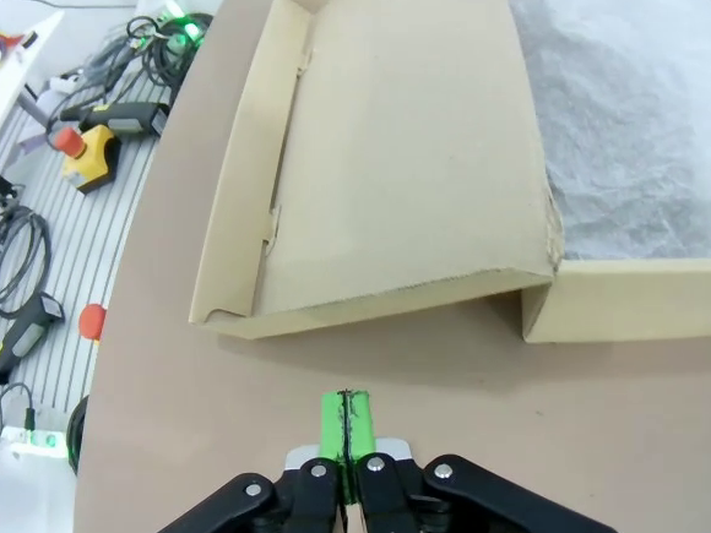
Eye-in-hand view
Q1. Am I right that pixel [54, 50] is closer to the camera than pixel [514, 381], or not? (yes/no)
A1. no

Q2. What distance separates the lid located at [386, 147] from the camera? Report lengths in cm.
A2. 23.8 cm

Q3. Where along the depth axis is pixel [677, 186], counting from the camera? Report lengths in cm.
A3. 17.9 cm

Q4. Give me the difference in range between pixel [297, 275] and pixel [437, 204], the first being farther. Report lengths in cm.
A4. 8.4 cm

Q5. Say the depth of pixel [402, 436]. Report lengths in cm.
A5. 24.8 cm

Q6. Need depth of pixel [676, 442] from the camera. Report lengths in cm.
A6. 20.0 cm

